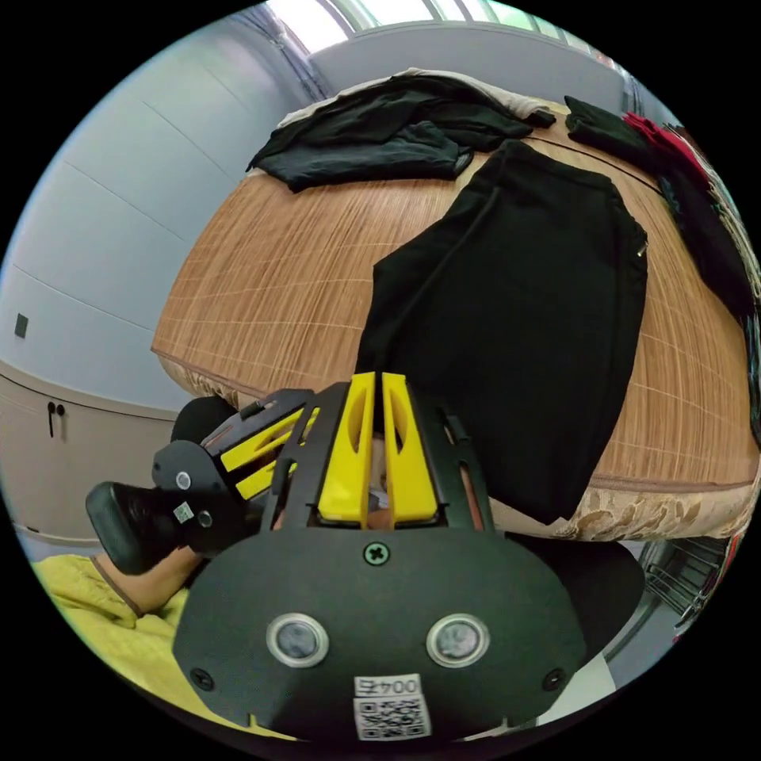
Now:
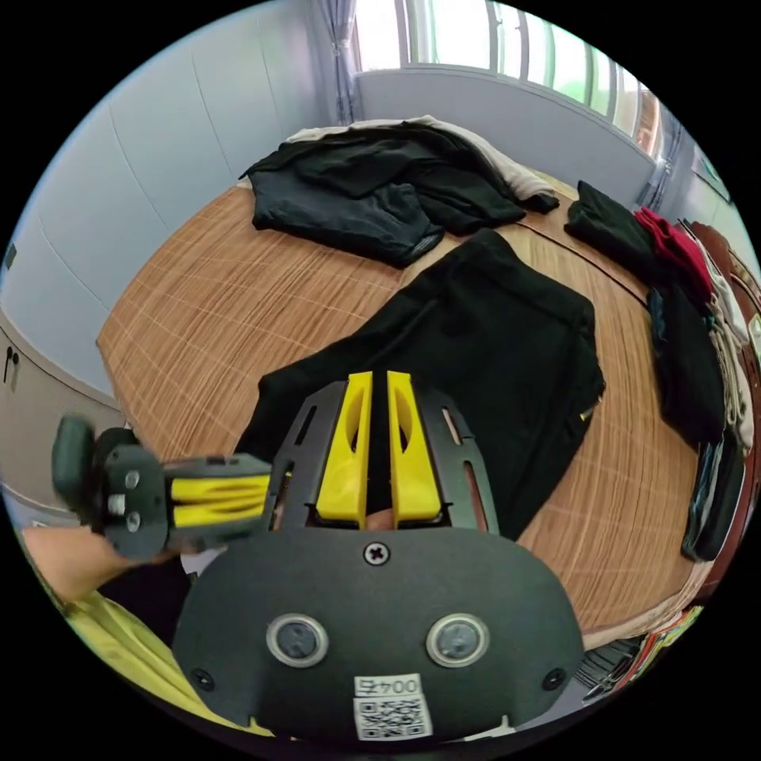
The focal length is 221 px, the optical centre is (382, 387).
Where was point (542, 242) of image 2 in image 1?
[555, 148]
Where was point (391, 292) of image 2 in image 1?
[452, 196]
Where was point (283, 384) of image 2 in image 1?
[398, 264]
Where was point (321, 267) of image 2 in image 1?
[379, 195]
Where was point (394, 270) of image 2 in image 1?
[447, 182]
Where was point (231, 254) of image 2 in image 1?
[279, 217]
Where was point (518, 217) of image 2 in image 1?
[527, 132]
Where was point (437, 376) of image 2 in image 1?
[524, 235]
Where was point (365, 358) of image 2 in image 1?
[462, 231]
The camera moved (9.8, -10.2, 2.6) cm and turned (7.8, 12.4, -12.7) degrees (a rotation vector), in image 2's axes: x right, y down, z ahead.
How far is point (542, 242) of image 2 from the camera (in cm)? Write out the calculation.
Match in image 1: (555, 148)
Lens distortion: too large to triangulate
Estimated depth ≈ 35.0 cm
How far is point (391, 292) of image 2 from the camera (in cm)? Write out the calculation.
Match in image 1: (452, 196)
Lens distortion: too large to triangulate
Estimated depth ≈ 30.0 cm
